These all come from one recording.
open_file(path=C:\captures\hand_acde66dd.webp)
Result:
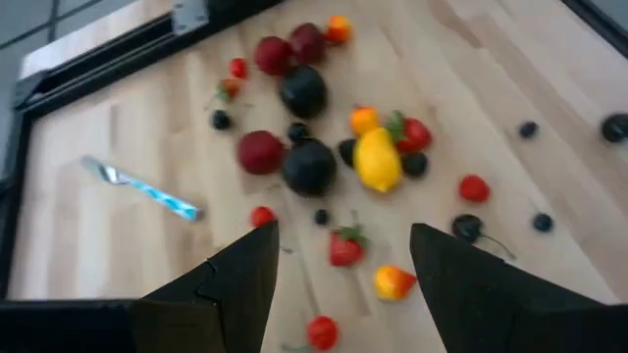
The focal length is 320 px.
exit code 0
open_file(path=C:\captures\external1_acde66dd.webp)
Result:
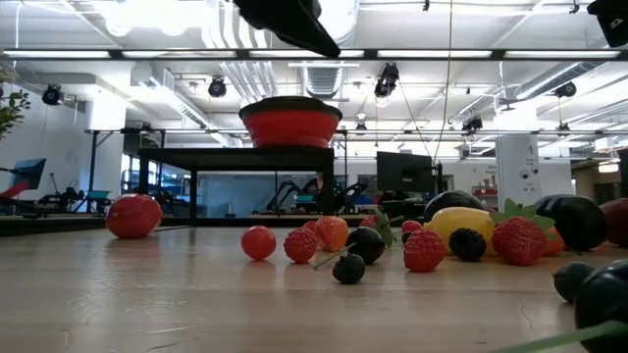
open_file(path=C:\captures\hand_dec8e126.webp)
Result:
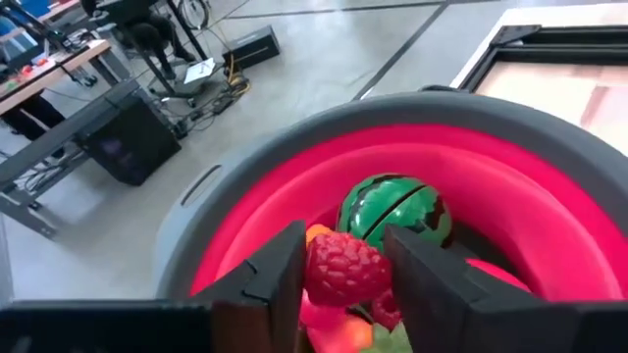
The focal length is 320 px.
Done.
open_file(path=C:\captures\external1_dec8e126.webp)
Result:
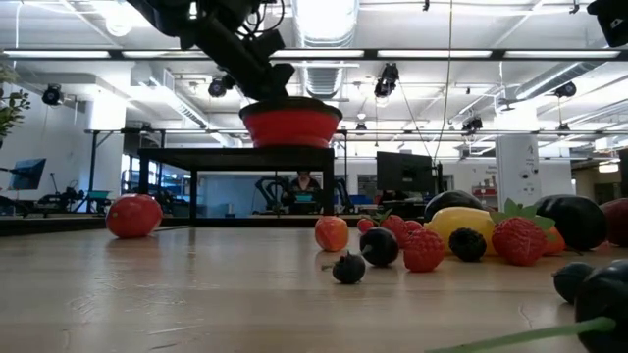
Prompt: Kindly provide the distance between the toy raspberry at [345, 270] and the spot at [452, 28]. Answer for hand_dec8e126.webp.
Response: around 2.661 metres

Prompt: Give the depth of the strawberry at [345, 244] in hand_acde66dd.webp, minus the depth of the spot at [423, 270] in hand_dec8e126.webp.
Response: 0.198 metres

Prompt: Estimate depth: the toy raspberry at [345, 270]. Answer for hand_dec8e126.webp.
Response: around 0.091 metres

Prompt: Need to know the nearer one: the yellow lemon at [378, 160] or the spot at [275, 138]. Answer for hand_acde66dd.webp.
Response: the yellow lemon at [378, 160]

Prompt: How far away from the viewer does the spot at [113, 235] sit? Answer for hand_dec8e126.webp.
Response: around 1.979 metres

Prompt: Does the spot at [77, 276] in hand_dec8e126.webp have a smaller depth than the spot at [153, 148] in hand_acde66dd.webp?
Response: no

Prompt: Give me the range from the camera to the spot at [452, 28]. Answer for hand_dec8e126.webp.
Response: around 2.293 metres

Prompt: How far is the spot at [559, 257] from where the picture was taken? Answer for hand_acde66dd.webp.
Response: around 0.248 metres

